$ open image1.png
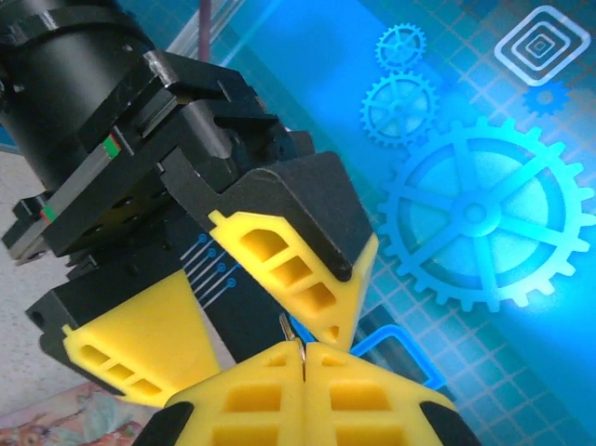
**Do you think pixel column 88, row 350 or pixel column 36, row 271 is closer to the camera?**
pixel column 88, row 350

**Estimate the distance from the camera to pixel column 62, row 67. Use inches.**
4.2

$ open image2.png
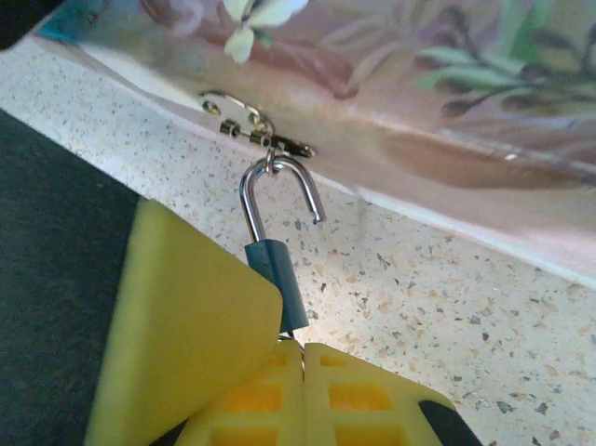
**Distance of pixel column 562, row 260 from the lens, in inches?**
4.4

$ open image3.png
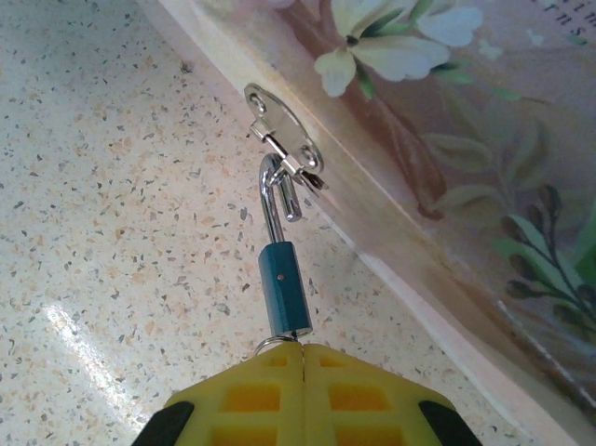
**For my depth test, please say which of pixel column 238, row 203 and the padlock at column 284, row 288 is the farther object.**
pixel column 238, row 203

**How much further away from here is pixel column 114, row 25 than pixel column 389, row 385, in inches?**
3.8

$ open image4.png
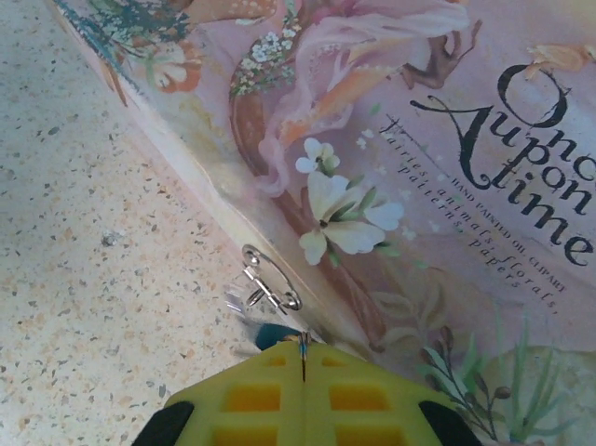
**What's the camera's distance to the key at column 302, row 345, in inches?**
3.4

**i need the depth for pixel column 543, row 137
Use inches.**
4.8

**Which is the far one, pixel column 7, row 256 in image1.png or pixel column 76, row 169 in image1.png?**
pixel column 7, row 256 in image1.png

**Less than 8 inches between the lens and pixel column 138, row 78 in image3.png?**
Yes

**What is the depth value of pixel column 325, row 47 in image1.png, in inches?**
26.0

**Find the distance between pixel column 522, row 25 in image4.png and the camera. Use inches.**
5.4

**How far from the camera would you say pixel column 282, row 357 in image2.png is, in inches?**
3.2

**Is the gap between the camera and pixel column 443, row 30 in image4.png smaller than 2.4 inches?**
No

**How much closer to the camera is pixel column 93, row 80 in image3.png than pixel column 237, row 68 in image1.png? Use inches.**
22.2

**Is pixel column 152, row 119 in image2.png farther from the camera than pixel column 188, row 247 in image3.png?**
Yes

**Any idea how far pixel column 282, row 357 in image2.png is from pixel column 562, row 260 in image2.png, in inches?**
3.7

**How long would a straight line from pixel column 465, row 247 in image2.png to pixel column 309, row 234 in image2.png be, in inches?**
2.4

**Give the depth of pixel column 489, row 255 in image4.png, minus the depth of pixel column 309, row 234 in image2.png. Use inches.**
-1.9

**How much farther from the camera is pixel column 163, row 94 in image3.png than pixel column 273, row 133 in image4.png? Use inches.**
2.2

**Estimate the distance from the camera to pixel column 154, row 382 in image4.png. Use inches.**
6.1

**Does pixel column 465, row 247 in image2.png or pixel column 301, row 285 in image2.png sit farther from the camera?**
pixel column 301, row 285 in image2.png

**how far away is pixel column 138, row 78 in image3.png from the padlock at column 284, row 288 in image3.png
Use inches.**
4.9

